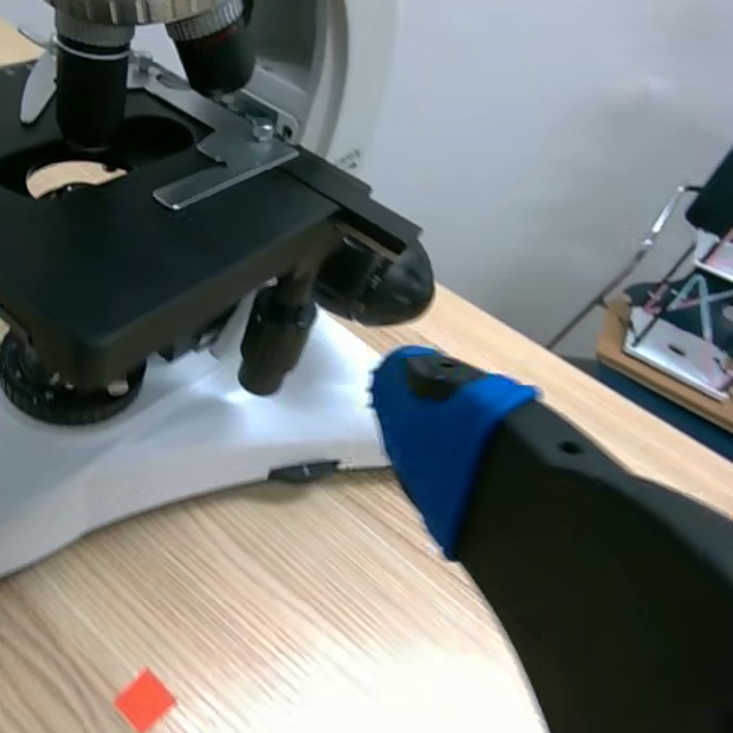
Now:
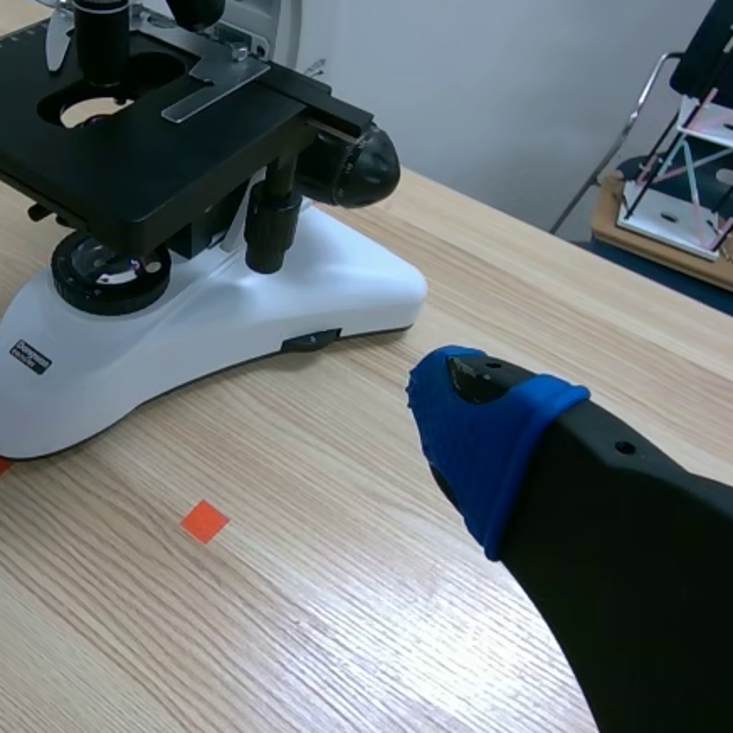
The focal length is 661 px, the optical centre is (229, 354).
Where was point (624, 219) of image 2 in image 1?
[631, 346]
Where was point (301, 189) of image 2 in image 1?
[316, 299]
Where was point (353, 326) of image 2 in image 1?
[355, 459]
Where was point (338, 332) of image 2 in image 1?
[336, 463]
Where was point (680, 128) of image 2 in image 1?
[696, 262]
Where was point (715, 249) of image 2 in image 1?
[723, 390]
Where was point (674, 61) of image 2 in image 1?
[692, 194]
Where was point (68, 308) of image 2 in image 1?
[10, 409]
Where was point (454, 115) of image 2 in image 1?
[464, 216]
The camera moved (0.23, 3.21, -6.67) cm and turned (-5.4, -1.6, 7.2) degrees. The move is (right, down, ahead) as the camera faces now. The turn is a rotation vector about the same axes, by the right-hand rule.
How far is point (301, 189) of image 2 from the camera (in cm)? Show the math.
In image 1: (316, 299)
Lens distortion: small
Corrected for the turn = (316, 299) rotated by (5.4, 1.6, -7.2) degrees = (324, 224)
Shift in y = 224 − 189 = 35 px
Pixels from centre = 224 − 354 = -130 px
Depth = (focal length × move down − pixels from centre × move ahead) / shift = (661 × 3.21 − (-130) × (-6.67)) / 35 = (2121.81 − 867.1) / 35 = 1254.71 / 35 = 35.8 cm
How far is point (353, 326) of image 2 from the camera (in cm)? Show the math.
In image 1: (355, 459)
Lens distortion: small
Corrected for the turn = (355, 459) rotated by (5.4, 1.6, -7.2) degrees = (381, 379)
Shift in y = 379 − 326 = 53 px
Pixels from centre = 379 − 354 = 25 px
Depth = (focal length × move down − pixels from centre × move ahead) / shift = (661 × 3.21 − 25 × (-6.67)) / 53 = (2121.81 − (-166.75)) / 53 = 2288.56 / 53 = 43.2 cm
